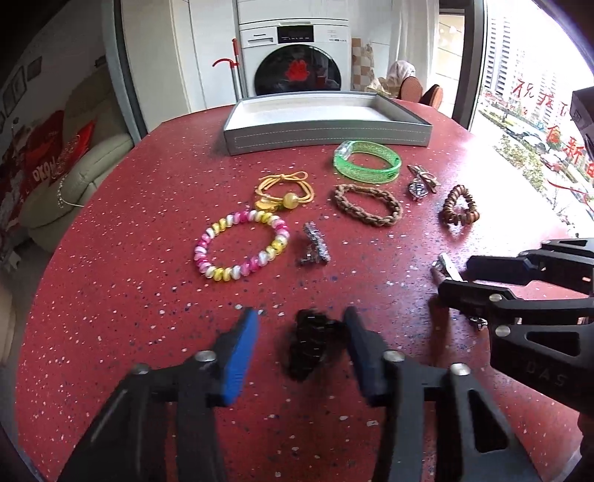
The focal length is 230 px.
- Range to the spot at column 366, row 177 (cm)?
= 21
- closer to camera: the spot at column 155, row 143 or the spot at column 123, row 369?
= spot at column 123, row 369
- So how far away from us is the spot at column 309, row 314 in this picture (cm)?
= 12
- How far does the camera sit from the spot at column 380, row 178 (cm)?
= 21
- distance camera the spot at column 444, row 247
Report lengths in cm.
= 16
